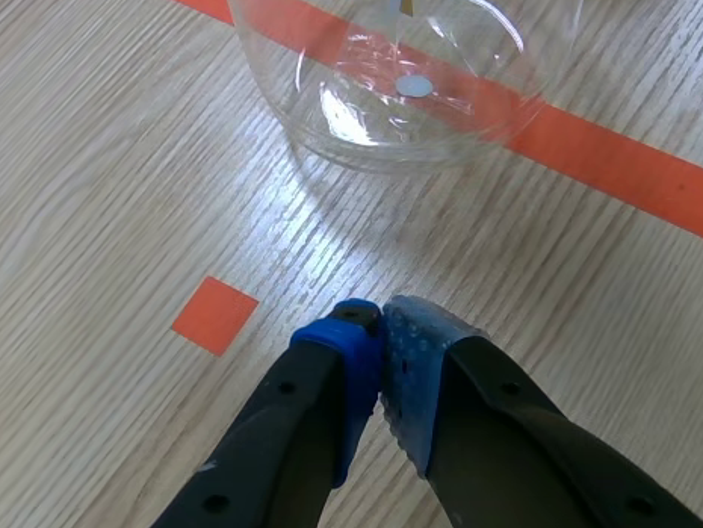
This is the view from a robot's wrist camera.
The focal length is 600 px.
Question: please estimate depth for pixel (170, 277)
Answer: Looks like 7.2 inches.

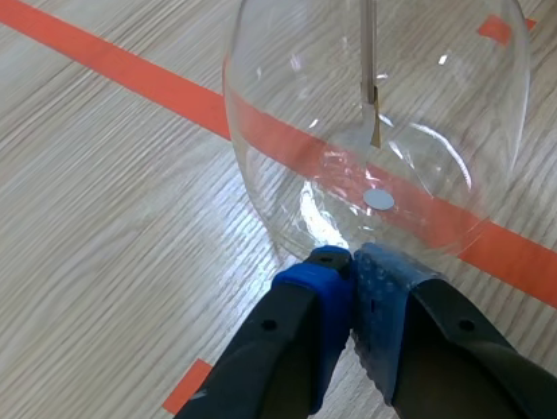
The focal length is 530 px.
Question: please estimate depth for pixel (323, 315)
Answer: Looks like 4.2 inches.

